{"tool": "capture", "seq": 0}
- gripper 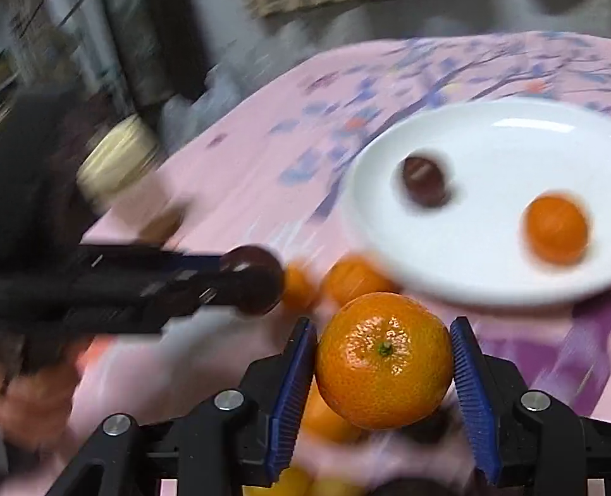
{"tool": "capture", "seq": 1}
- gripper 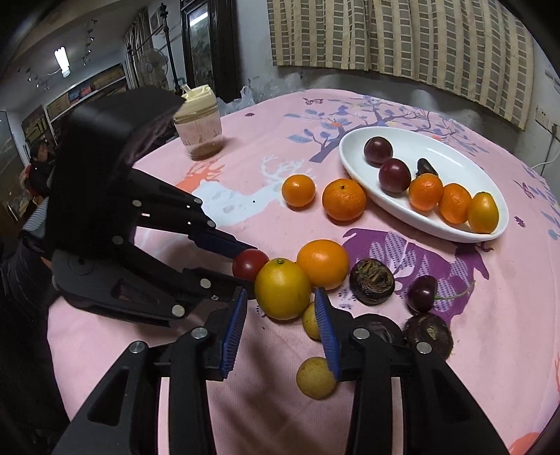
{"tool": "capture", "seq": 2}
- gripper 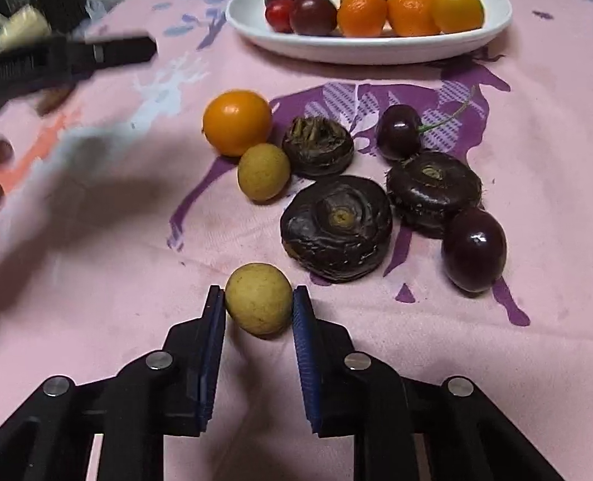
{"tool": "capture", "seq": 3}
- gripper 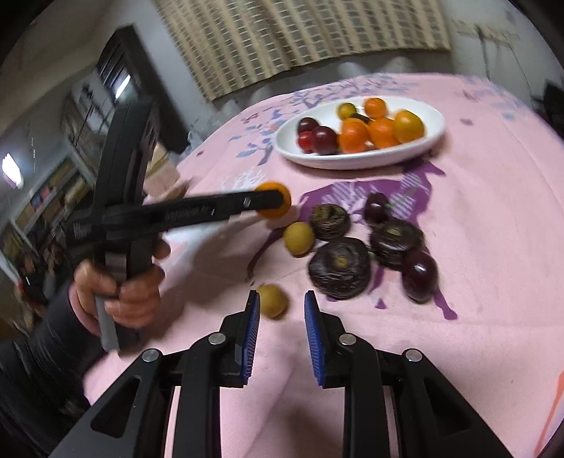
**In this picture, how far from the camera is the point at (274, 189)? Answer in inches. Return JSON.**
{"answer_in": 7.6}

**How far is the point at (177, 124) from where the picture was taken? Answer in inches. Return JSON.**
{"answer_in": 57.5}

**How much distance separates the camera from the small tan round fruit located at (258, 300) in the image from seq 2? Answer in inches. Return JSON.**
{"answer_in": 4.6}

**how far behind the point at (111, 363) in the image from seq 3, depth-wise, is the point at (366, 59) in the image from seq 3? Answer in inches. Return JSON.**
{"answer_in": 24.4}

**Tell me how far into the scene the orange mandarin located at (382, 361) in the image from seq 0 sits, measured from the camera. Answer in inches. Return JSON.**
{"answer_in": 4.0}

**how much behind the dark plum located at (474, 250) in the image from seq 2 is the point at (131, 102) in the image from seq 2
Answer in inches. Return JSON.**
{"answer_in": 5.7}

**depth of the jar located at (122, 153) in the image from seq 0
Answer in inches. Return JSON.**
{"answer_in": 13.8}

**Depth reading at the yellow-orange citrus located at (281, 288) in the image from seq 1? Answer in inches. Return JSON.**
{"answer_in": 4.9}

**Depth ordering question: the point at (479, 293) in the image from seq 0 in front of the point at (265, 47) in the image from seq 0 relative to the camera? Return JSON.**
{"answer": true}

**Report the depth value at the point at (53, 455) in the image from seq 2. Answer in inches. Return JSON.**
{"answer_in": 1.7}

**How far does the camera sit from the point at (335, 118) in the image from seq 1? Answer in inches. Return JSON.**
{"answer_in": 16.5}

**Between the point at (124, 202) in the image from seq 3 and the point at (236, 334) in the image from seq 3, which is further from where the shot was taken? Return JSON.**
{"answer": "point at (124, 202) in the image from seq 3"}

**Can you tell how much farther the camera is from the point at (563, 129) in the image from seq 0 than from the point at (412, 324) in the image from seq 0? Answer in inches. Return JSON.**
{"answer_in": 7.2}

